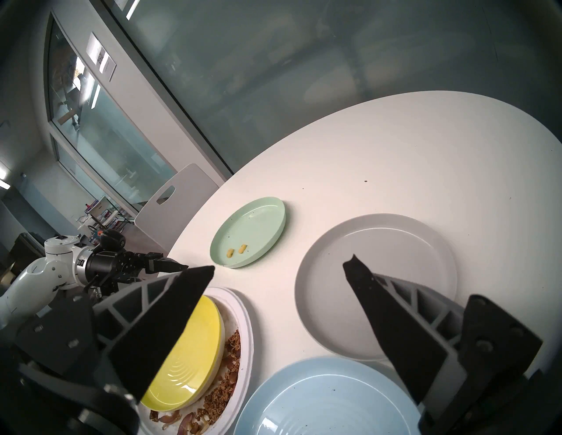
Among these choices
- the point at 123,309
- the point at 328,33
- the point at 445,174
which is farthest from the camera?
the point at 328,33

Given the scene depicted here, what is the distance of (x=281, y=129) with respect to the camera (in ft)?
3.298

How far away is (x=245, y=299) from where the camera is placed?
33.0cm

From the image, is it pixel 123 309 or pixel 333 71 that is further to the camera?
pixel 333 71

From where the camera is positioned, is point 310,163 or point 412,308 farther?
point 310,163

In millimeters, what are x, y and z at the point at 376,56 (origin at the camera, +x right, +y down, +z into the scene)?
(317, -504, 610)

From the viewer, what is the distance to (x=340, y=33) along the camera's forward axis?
609 millimetres

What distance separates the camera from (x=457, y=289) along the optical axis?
0.188 m

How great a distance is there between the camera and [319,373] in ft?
0.652

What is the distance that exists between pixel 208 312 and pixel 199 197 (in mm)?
931

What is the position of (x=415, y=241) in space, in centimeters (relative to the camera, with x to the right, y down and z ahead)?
(17.0, 3.6, 24.8)

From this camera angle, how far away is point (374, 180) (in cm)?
36.9

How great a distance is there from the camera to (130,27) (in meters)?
0.856

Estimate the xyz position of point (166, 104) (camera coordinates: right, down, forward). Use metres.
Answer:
(-0.608, -0.589, 1.083)

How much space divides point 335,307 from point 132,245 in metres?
4.119

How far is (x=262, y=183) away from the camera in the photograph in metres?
0.597

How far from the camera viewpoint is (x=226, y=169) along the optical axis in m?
1.365

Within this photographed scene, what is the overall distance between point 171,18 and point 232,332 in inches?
47.00

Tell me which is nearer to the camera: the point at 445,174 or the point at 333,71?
the point at 445,174

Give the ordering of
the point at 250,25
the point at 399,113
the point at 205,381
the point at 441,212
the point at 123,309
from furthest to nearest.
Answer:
the point at 250,25
the point at 399,113
the point at 441,212
the point at 205,381
the point at 123,309

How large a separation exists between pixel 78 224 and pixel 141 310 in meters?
6.160

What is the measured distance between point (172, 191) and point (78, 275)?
33.45 inches

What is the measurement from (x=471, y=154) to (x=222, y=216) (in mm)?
553
